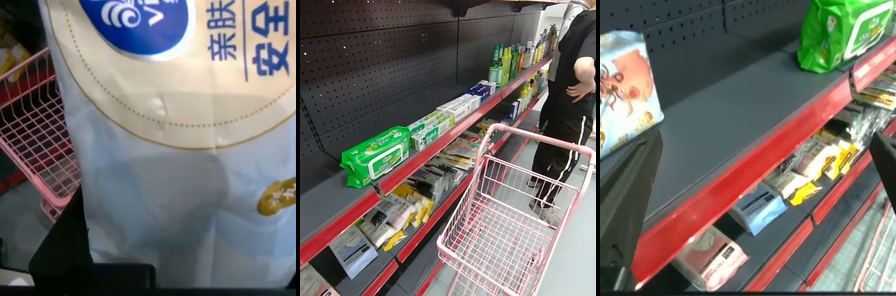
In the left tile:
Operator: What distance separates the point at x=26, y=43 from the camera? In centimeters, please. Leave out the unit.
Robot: 85.9
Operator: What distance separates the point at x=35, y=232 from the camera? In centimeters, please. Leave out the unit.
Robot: 112.0
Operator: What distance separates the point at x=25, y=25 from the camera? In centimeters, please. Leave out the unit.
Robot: 88.0
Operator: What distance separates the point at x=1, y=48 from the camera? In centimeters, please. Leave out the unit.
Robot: 81.5
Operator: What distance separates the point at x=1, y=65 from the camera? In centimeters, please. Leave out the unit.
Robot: 80.2
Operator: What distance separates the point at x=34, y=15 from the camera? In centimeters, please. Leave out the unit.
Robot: 88.4
